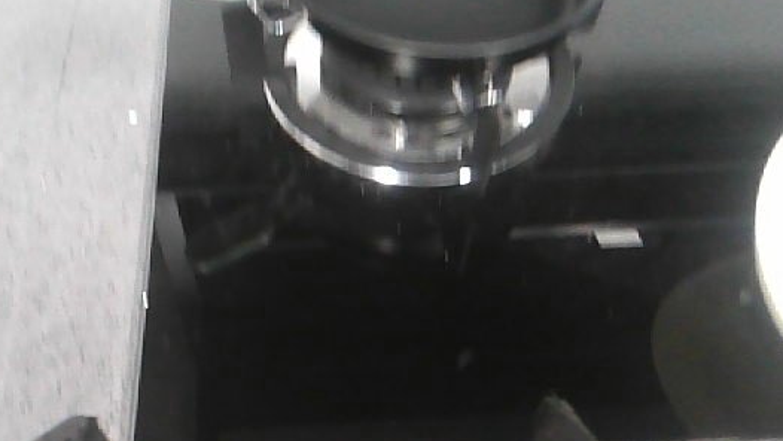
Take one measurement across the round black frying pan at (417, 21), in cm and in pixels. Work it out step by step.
Real size ≈ 12.3 cm
Opposite edges: (313, 21), (584, 21)
Size in pixels = 584 - 313 = 271 px
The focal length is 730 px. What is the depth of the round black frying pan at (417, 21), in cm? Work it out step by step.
Depth = focal length * real size / size in pixels = 730 * 12.3 / 271 = 33.1 cm
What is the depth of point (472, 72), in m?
0.327
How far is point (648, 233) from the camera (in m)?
0.373
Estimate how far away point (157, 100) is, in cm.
42.7
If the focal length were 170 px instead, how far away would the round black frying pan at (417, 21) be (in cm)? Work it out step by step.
Depth = focal length * real size / size in pixels = 170 * 12.3 / 271 = 7.7 cm
